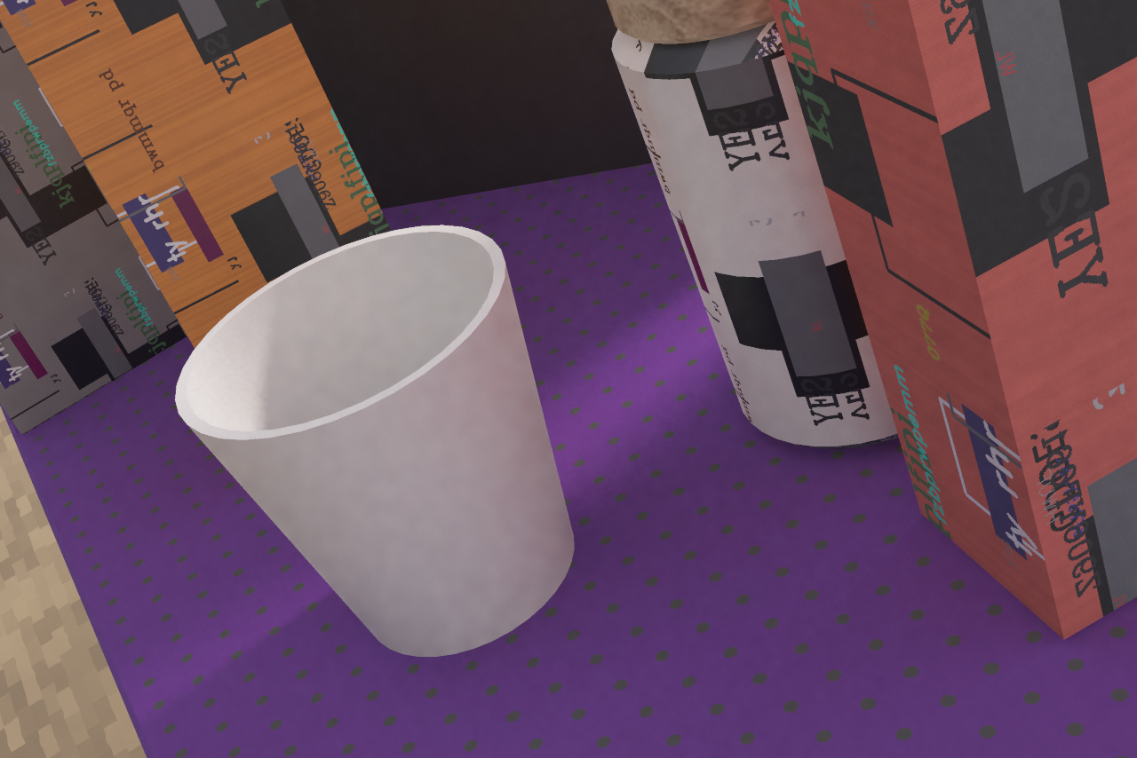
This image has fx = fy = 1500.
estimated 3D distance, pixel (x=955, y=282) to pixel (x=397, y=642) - 18.0 centimetres
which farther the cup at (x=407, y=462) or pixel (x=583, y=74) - Pixel (x=583, y=74)
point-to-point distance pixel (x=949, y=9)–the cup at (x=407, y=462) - 15.9 centimetres
